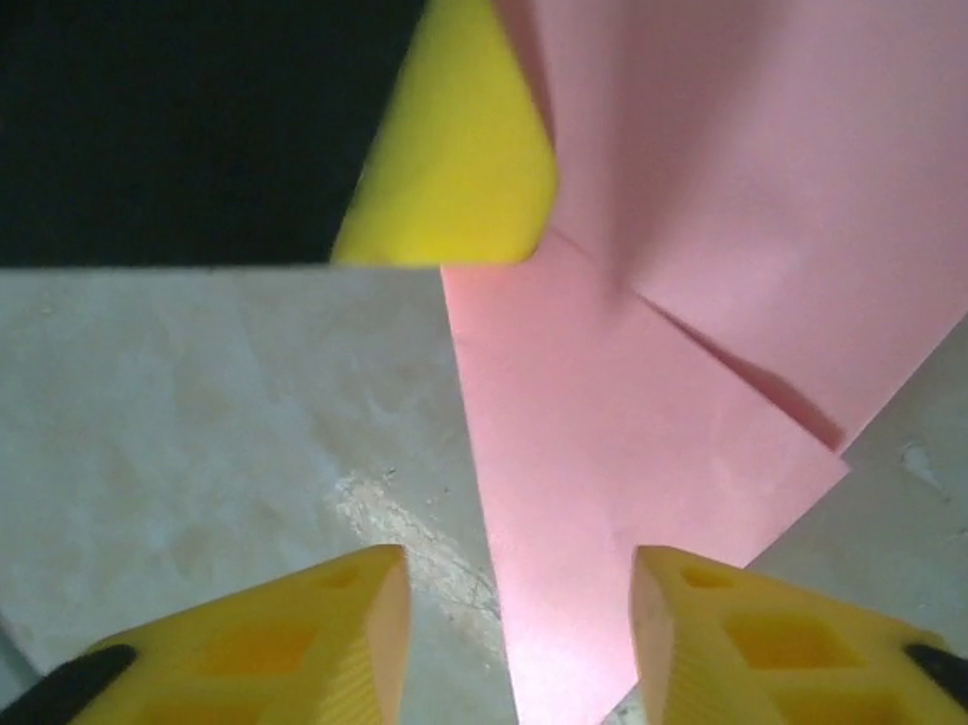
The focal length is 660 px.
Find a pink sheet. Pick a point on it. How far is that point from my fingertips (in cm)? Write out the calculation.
Where the fingertips would meet: pixel (522, 579), depth ~ 9.3 cm
Pink sheet: pixel (798, 113), depth ~ 15.4 cm
Ahead = object depth - fingertip depth = 15.4 - 9.3 = 6.1 cm
Right of the fingertips ~ 6.5 cm
Down from the fingertips ~ -8.7 cm
Distance = sqrt(ahead**2 + right**2 + down**2) = sqrt(6.1**2 + 6.5**2 + (-8.7)**2) = 12.5 cm
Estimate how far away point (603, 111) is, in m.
0.169
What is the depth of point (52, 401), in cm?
22.0
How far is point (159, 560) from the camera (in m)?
0.197
